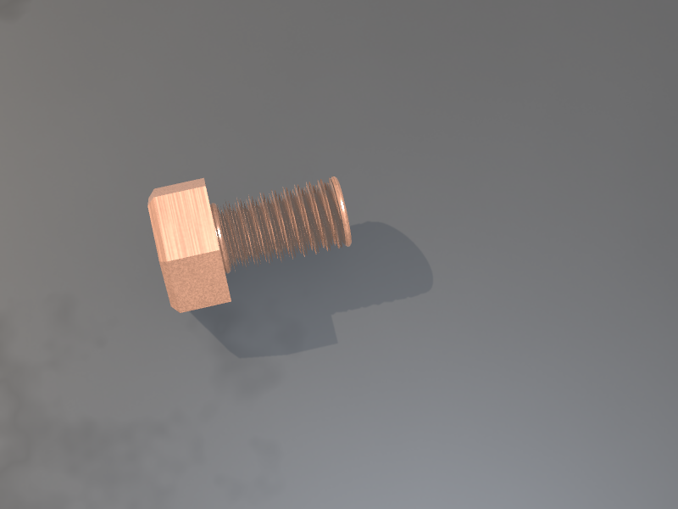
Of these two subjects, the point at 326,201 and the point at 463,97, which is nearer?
the point at 326,201

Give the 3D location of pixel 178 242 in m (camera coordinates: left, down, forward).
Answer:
(0.041, -0.003, 0.385)

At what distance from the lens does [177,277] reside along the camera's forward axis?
1.270 ft

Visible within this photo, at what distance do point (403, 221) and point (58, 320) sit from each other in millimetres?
99

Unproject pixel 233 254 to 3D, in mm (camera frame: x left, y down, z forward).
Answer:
(28, 0, 398)

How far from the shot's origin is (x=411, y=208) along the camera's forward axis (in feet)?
1.38

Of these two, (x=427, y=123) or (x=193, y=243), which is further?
(x=427, y=123)

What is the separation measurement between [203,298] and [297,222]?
0.103ft

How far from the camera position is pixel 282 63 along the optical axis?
43.7 centimetres

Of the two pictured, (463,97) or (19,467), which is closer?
(19,467)

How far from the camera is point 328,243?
0.40 m

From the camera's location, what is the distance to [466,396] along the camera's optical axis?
403 mm

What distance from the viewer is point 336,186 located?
15.64 inches

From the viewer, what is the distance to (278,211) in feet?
1.30

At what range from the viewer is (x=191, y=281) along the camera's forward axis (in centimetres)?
38.9

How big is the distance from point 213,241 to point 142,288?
0.04 metres

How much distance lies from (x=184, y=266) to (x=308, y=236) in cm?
3.5
